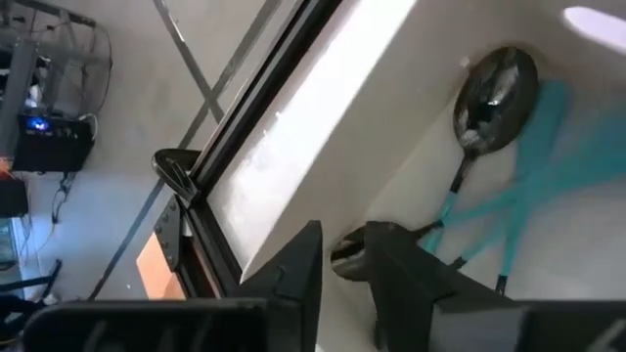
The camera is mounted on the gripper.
The distance between the lens and the shiny dark bowl at (497, 97) is 6 in.
The estimated depth of point (267, 187) from the camera is 11 in.
The estimated depth of point (566, 298) from the camera is 6 in.
In this photo, of point (505, 133) and point (257, 69), the more distant one is point (257, 69).
Seen from the camera, point (194, 110) lies at a depth of 72 in.
For point (567, 155) versus point (414, 33), closer to the camera is point (414, 33).
The distance from point (257, 69) to the shiny dark bowl at (497, 97) is 8 in.
